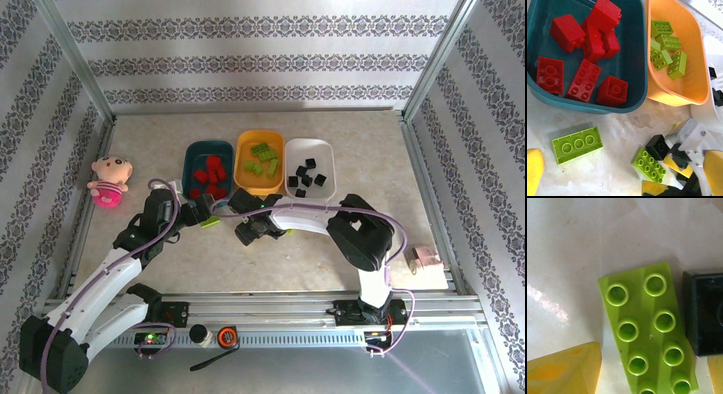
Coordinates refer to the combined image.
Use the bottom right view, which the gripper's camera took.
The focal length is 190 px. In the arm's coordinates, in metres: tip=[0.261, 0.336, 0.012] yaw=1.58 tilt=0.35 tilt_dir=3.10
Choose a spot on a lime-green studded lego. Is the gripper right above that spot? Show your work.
Lime-green studded lego: pixel (646, 326)
Going straight down, the gripper lands at: (654, 351)
Error right in the image ≈ -0.004 m
Error up in the image ≈ 0.016 m
Image right, in the arm's axes = (cos(yaw), sin(yaw)) = (cos(1.58), sin(1.58)) = (-0.009, 1.000)
Image up, in the arm's axes = (-sin(yaw), cos(yaw)) = (-1.000, -0.009)
Move = error right × image right + error up × image up = -0.004 × (-0.009, 1.000) + 0.016 × (-1.000, -0.009) = (-0.016, -0.004) m
New position = tip + move = (0.261, 0.336) + (-0.016, -0.004) = (0.245, 0.332) m
Length of the move = √((-0.016)² + (-0.004)²) = 0.016 m
Lined up (within 0.02 m)? 0.016 < 0.02, so yes
